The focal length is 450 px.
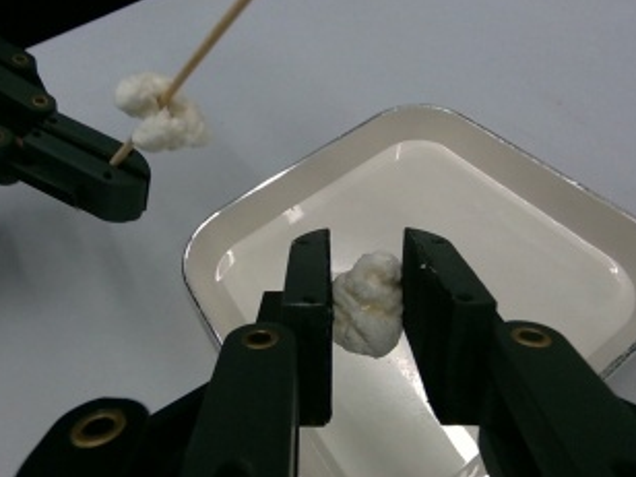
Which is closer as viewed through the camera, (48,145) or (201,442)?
(201,442)

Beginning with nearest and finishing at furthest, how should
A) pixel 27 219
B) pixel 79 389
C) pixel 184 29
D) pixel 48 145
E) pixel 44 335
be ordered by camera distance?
1. pixel 48 145
2. pixel 79 389
3. pixel 44 335
4. pixel 27 219
5. pixel 184 29

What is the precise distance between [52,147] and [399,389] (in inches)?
5.92

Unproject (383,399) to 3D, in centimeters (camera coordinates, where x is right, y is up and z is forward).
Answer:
(2.3, -5.6, 15.6)

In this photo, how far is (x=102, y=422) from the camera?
5.7cm

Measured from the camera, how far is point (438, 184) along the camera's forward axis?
21.3cm

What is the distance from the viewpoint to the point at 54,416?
181 mm

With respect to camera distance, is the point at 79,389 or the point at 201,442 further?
the point at 79,389

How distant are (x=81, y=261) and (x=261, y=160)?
10.8 cm

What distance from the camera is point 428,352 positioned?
0.083 meters

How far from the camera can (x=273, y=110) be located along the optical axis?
0.281 metres

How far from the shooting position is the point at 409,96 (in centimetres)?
26.2

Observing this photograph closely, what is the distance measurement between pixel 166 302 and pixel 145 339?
0.062 ft

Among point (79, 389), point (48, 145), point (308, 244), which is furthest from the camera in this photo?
point (79, 389)

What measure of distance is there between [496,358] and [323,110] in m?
0.226

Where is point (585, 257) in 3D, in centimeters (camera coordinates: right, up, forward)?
(10.6, -0.7, 17.4)

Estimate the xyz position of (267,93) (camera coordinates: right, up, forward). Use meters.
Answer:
(-0.033, 0.095, 0.294)

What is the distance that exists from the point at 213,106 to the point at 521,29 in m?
0.205

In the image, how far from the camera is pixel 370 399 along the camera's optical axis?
15.7 centimetres

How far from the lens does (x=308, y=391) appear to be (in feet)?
0.255

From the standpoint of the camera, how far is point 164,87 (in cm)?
14.7

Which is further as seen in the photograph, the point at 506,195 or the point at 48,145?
the point at 506,195

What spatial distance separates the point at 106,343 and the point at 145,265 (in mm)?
42
